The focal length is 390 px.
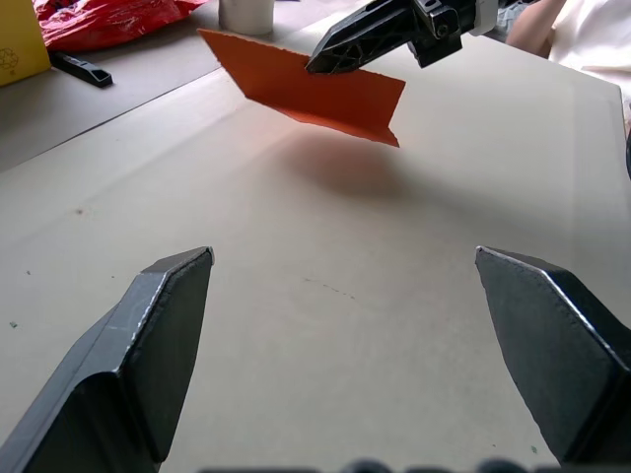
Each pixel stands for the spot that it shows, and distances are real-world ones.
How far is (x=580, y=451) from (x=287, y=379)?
0.440ft

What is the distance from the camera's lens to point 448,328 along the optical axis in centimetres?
21.8

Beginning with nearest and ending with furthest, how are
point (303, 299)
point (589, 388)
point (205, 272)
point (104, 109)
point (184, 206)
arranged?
1. point (589, 388)
2. point (205, 272)
3. point (303, 299)
4. point (184, 206)
5. point (104, 109)

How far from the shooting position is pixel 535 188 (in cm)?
32.6

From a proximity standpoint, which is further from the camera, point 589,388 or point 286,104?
point 286,104

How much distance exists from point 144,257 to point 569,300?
204 mm

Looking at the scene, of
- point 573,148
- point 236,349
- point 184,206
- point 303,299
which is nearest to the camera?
point 236,349

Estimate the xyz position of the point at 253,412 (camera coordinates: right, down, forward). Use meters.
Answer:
(-0.027, 0.078, 0.170)

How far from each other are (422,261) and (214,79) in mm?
256

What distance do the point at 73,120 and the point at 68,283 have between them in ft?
0.493

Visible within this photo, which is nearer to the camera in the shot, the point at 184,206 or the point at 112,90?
the point at 184,206

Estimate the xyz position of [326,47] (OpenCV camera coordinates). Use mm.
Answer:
(8, -125, 259)

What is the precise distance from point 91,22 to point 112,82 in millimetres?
65

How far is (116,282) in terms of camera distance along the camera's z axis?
7.99 inches

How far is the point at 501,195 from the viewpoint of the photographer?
1.022 ft

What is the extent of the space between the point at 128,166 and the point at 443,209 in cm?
22.5

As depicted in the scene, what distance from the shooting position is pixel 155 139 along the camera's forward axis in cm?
28.8

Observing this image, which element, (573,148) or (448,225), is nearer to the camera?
(448,225)

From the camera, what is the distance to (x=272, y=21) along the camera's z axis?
462 mm

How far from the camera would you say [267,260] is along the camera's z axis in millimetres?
230

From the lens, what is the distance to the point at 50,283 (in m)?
0.196

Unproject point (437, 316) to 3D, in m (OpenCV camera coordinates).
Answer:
(0.070, 0.047, 0.222)

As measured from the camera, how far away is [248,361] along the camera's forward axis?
0.186m
